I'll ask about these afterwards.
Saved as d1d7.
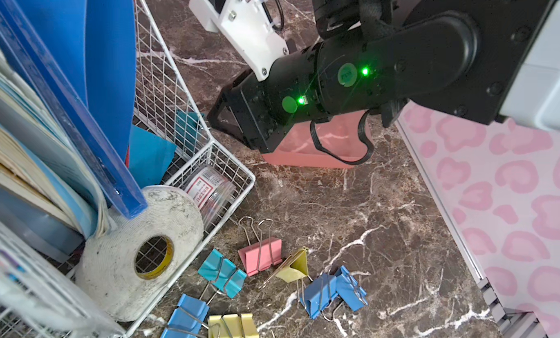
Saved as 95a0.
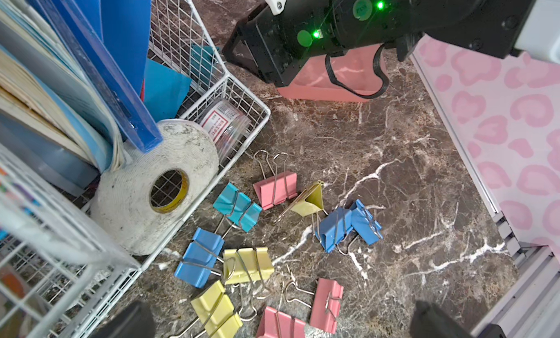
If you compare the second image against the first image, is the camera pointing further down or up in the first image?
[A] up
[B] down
A
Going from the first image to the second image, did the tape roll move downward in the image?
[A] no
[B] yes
A
